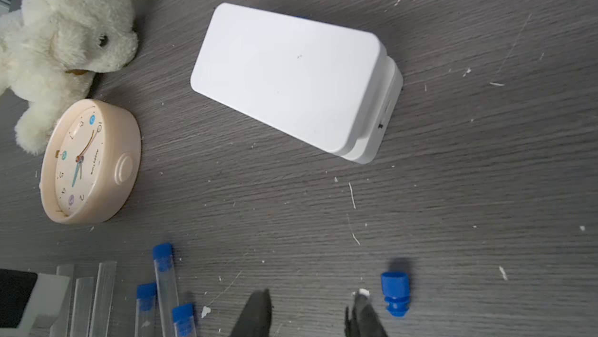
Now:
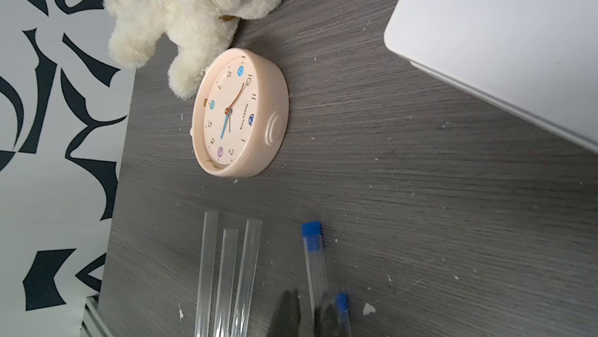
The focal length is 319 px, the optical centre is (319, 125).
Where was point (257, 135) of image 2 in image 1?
[105, 177]
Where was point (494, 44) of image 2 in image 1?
[249, 83]
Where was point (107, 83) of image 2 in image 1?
out of view
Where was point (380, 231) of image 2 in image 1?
[212, 241]
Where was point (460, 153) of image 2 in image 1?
[262, 165]
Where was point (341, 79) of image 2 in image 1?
[182, 119]
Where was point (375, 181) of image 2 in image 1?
[208, 199]
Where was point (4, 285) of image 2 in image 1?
out of view
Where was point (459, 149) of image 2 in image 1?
[262, 162]
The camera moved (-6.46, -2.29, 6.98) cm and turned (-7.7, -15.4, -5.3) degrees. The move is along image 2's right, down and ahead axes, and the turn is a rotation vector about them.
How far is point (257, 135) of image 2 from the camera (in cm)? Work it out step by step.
In image 1: (105, 177)
Lens distortion: small
With the camera's turn undone = (105, 177) rotated by (7.7, 15.4, 5.3) degrees = (212, 116)
Disparity in x = 212 − 257 = -45 px
Pixels from centre = 212 − 319 = -107 px
Depth = (focal length × move right − pixels from centre × move ahead) / disparity = (319 × (-6.46) − (-107) × 6.98) / (-45) = (-2060.74 − (-746.86)) / (-45) = -1313.88 / (-45) = 29.2 cm
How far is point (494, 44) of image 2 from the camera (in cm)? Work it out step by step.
In image 1: (249, 83)
Lens distortion: small
With the camera's turn undone = (249, 83) rotated by (7.7, 15.4, 5.3) degrees = (341, 37)
Disparity in x = 341 − 494 = -153 px
Pixels from centre = 341 − 319 = 22 px
Depth = (focal length × move right − pixels from centre × move ahead) / disparity = (319 × (-6.46) − 22 × 6.98) / (-153) = (-2060.74 − 153.56) / (-153) = -2214.3 / (-153) = 14.5 cm
